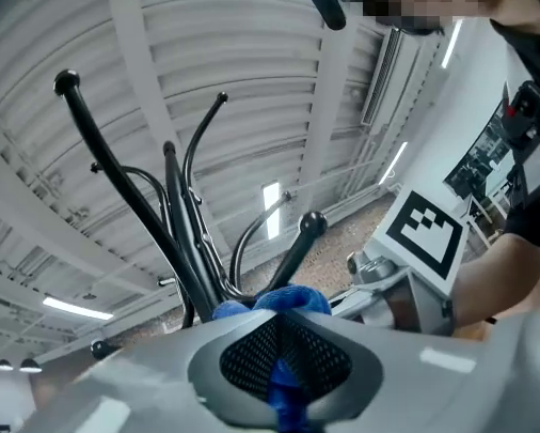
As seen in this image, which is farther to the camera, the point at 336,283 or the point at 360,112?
the point at 336,283

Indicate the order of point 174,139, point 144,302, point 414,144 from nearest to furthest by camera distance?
point 174,139
point 144,302
point 414,144

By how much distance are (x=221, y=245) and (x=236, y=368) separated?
2.693 metres

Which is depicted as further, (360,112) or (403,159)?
(403,159)

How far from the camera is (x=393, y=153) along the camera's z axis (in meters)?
3.650

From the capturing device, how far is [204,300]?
12.8 cm

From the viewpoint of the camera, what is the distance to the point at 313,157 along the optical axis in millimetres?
2303

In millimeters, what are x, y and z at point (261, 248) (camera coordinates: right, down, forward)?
(-161, 639, 3159)

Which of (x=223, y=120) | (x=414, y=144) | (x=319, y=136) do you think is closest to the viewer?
(x=223, y=120)

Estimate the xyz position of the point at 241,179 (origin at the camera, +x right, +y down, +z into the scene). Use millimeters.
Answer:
(-390, -518, 2194)

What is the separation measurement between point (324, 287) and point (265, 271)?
1258 mm

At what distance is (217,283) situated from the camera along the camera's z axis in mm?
148

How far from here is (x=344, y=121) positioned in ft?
7.473

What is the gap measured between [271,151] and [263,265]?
221.0cm

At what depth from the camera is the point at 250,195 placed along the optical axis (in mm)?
2519

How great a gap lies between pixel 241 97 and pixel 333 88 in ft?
3.329

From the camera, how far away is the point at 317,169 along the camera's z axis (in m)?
2.411

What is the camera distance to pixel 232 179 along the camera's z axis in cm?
210.4

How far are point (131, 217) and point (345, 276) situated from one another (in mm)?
3774

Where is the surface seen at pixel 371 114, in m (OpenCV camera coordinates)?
(1.485, -1.536, 1.942)

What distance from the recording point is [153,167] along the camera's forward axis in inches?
55.80

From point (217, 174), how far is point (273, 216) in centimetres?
89.5

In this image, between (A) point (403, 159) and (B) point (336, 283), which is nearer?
(B) point (336, 283)
